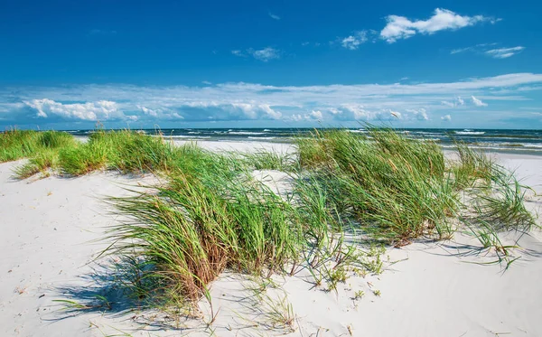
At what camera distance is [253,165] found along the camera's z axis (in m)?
6.14

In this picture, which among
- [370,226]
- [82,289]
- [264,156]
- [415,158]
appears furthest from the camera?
[264,156]

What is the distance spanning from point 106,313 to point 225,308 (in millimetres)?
984

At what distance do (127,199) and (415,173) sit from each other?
135 inches

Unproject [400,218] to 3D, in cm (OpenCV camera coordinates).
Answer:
(141, 54, 319)

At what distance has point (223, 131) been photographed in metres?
45.1

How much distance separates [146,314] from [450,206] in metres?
3.41

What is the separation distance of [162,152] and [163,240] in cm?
403

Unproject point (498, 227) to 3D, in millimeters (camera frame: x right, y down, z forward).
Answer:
(2599, 672, 3363)

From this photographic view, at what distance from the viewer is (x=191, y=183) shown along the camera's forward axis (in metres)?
3.46

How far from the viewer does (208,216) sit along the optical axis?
255 centimetres

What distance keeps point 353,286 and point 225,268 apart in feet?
3.70

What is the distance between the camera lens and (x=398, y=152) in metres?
4.71

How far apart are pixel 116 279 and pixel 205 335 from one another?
1.17 meters

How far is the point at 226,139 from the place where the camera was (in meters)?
25.3

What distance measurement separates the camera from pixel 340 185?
12.8 feet

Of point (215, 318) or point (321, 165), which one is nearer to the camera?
point (215, 318)

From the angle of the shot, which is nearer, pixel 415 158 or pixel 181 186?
pixel 181 186

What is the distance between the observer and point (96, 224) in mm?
4434

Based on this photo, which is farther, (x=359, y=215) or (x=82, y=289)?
(x=359, y=215)

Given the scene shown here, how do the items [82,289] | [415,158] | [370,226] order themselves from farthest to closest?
[415,158] → [370,226] → [82,289]

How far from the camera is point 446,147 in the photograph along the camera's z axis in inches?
579

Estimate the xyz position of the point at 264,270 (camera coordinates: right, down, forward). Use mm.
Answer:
(-60, 909, 2617)
